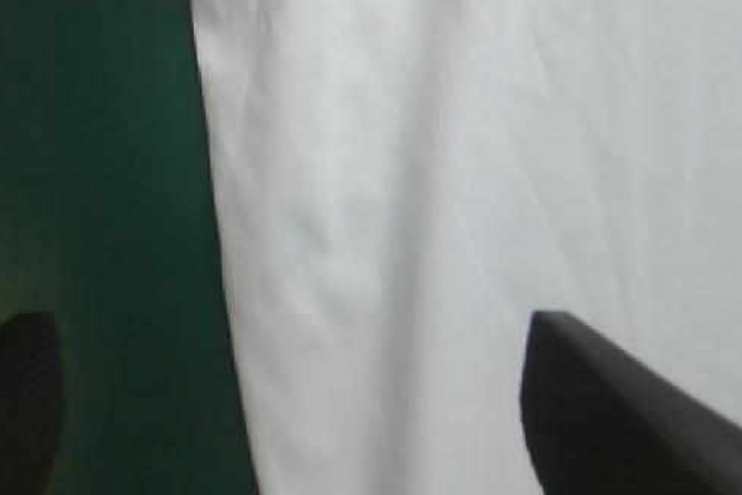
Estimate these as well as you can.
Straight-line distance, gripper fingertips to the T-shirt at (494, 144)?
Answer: Approximately 5.6 inches.
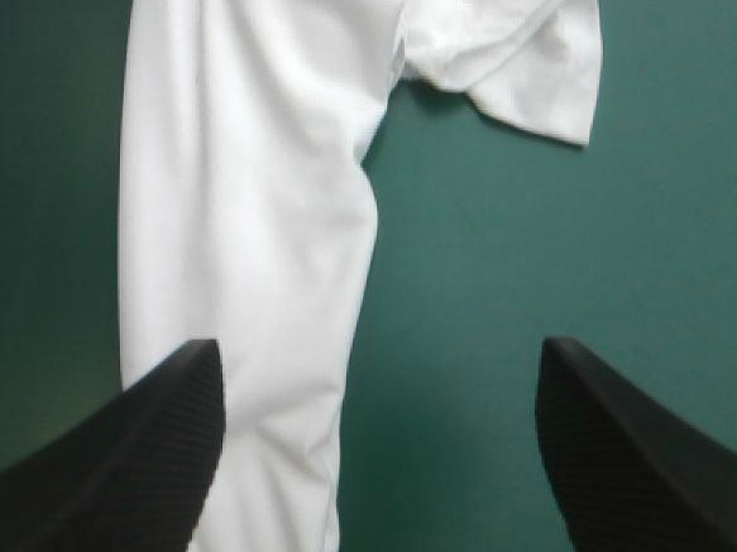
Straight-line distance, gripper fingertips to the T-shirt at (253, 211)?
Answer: Approximately 6.9 inches.
